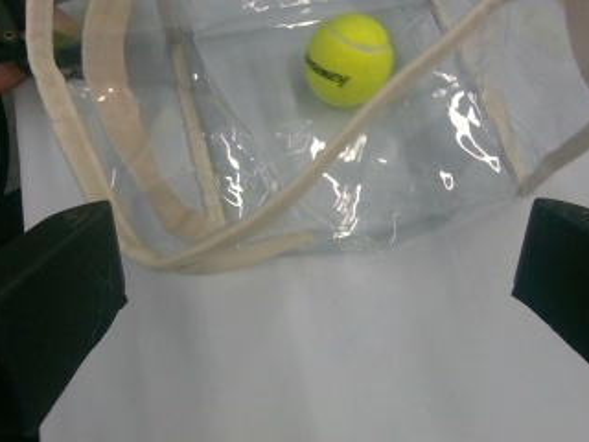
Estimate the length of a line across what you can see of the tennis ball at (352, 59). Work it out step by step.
Real size: about 6.6 cm
Opposite edges: (304, 59), (392, 59)
Size in the image = 392 - 304 = 88 px
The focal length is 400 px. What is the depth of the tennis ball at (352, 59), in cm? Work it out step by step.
Distance from the camera = focal length * real size / size in the image = 400 * 6.6 / 88 = 30.0 cm
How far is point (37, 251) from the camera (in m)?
0.07
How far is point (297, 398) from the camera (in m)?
0.27
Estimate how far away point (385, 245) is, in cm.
30.1
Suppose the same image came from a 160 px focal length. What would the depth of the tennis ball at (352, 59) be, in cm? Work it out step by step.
Distance from the camera = focal length * real size / size in the image = 160 * 6.6 / 88 = 12.0 cm
